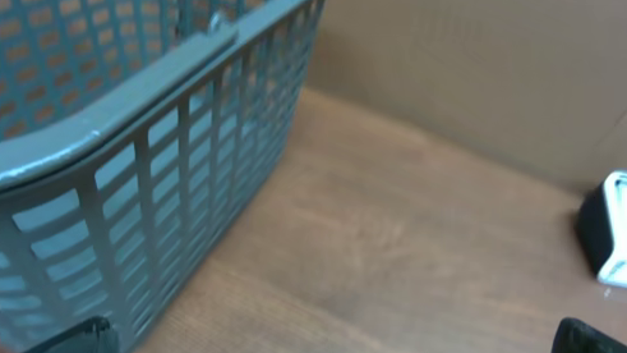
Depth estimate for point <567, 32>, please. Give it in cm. 52.0 centimeters
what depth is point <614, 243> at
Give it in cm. 47.5 centimeters
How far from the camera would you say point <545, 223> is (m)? 0.567 meters
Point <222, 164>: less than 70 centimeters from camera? yes
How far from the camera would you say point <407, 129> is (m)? 0.677 meters
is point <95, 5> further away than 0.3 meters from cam yes
